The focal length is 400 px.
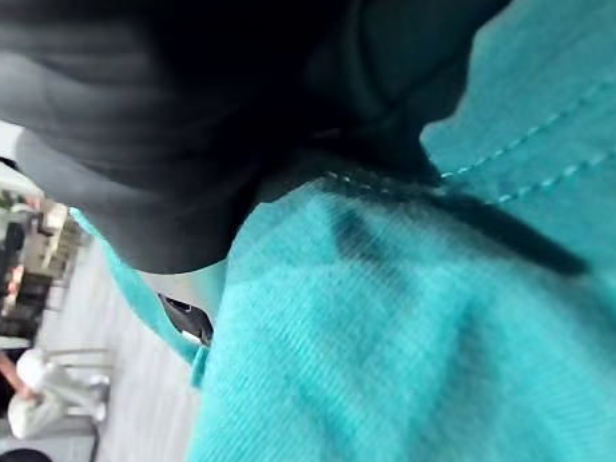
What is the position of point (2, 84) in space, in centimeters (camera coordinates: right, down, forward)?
(-4.3, -2.1, 5.9)

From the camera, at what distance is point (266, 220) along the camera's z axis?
0.223ft

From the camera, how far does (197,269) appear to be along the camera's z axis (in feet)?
0.28

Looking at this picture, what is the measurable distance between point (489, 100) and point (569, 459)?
48 millimetres

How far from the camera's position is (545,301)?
0.165ft

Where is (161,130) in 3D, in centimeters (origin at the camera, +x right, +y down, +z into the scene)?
(-2.2, -1.5, 6.1)

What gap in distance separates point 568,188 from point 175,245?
6.7cm

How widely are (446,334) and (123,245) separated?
0.206 feet

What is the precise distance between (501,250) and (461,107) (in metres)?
0.02

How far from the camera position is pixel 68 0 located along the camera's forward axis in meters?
0.05

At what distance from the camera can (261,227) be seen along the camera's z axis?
68 millimetres

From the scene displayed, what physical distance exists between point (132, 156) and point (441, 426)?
0.06 metres

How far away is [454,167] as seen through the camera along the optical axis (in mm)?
62

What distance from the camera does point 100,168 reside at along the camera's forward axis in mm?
69

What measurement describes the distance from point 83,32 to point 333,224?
4.0cm

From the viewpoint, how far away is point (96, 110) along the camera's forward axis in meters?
0.06

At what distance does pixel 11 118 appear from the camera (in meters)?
0.07

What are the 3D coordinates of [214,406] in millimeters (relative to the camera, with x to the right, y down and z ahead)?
(-14, 26, 63)
